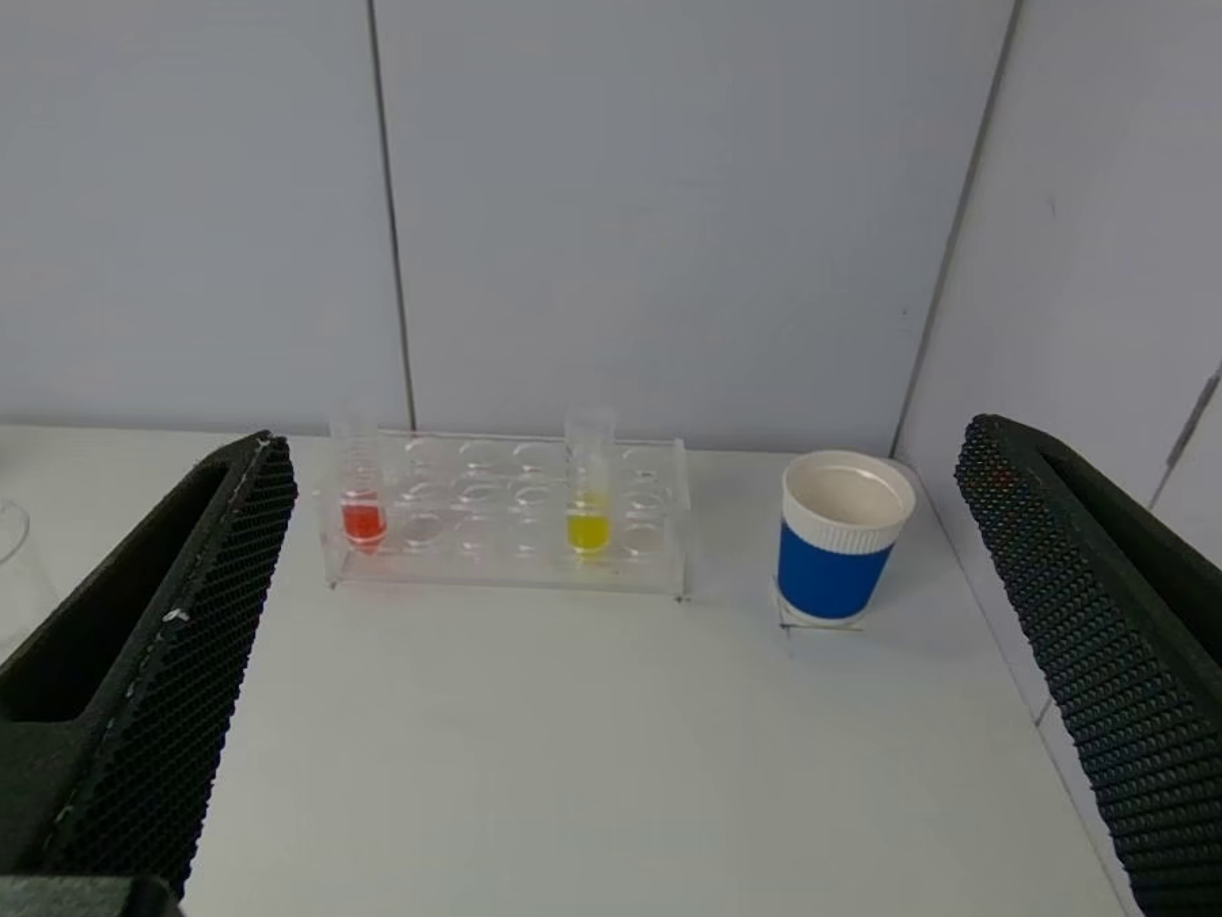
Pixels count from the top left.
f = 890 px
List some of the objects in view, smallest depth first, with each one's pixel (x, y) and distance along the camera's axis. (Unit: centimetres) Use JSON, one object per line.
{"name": "blue and white cup", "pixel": [843, 512], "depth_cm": 53.9}
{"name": "test tube", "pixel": [589, 431], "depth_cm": 59.3}
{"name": "test tube", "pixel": [353, 432], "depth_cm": 64.9}

